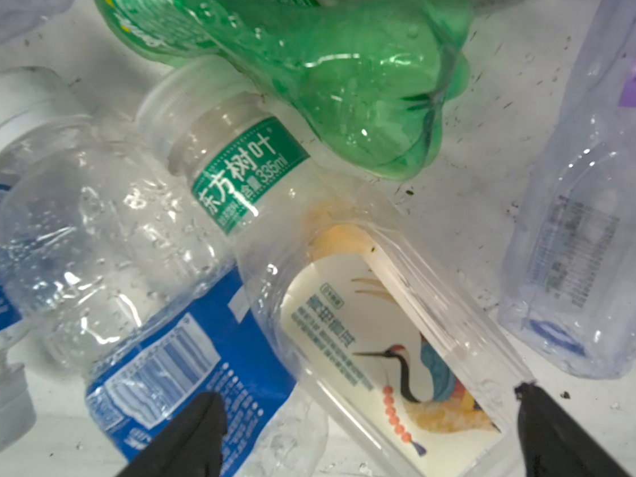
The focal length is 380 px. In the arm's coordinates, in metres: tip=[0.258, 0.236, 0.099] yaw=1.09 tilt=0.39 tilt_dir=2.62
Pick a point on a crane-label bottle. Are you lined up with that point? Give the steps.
Crane-label bottle: at (359, 309)
Where the gripper would land: (361, 367)
Error right in the image: about 0.000 m
Error up in the image: about 0.017 m
Image right, in the arm's axes = (cos(yaw), sin(yaw)) = (cos(1.09), sin(1.09)) = (0.462, 0.887)
Image up, in the arm's axes = (-sin(yaw), cos(yaw)) = (-0.887, 0.462)
Move = error right * image right + error up * image up = 0.000 * (0.462, 0.887) + 0.017 * (-0.887, 0.462) = (-0.015, 0.008) m
Target = tip + move = (0.258, 0.236) + (-0.015, 0.008) = (0.243, 0.244) m
Distance to move = sqrt((-0.015)^2 + 0.008^2) = 0.017 m
Lined up (within 0.02 m)? 0.017 < 0.02, so yes
